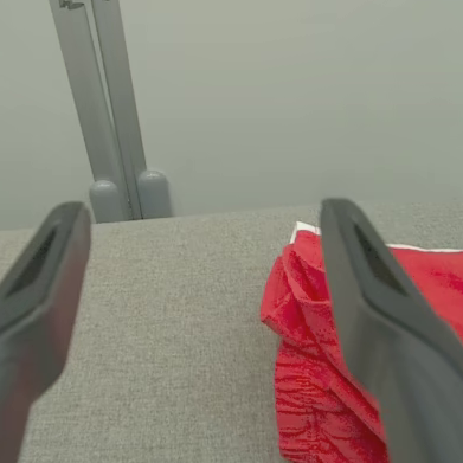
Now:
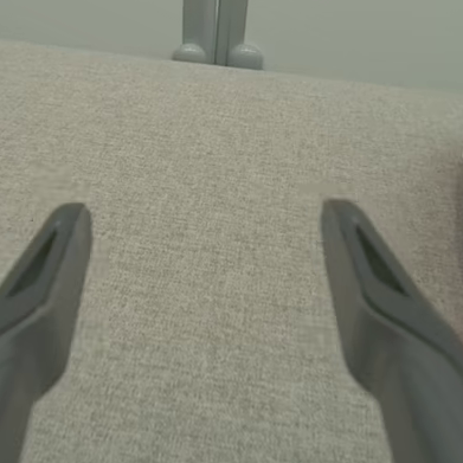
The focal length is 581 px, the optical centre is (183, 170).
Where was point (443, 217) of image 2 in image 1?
[267, 341]
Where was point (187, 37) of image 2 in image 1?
[98, 175]
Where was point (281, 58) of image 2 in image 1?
[180, 178]
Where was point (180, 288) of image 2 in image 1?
[77, 450]
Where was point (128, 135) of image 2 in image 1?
hidden
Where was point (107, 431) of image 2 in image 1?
out of view
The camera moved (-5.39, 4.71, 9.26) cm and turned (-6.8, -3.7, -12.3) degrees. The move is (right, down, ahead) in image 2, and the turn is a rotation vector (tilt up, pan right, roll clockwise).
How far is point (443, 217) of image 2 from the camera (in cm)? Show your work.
Match in image 1: (267, 341)
Lens distortion: small
Corrected for the turn = (267, 341) rotated by (6.8, 3.7, 12.3) degrees = (272, 287)
Shift in x = 272 - 443 = -171 px
Pixels from centre = 272 - 183 = 89 px
Depth = (focal length × move right - pixels from centre × move ahead) / shift = (581 × (-5.39) - 89 × 9.26) / (-171) = (-3131.59 - 824.14) / (-171) = -3955.73 / (-171) = 23.1 cm
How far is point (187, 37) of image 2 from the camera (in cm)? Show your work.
Match in image 1: (98, 175)
Lens distortion: small
Corrected for the turn = (98, 175) rotated by (6.8, 3.7, 12.3) degrees = (144, 92)
Shift in y = 92 - 37 = 55 px
Pixels from centre = 92 - 170 = -78 px
Depth = (focal length × move down - pixels from centre × move ahead) / shift = (581 × 4.71 - (-78) × 9.26) / 55 = (2736.51 - (-722.28)) / 55 = 3458.79 / 55 = 62.9 cm
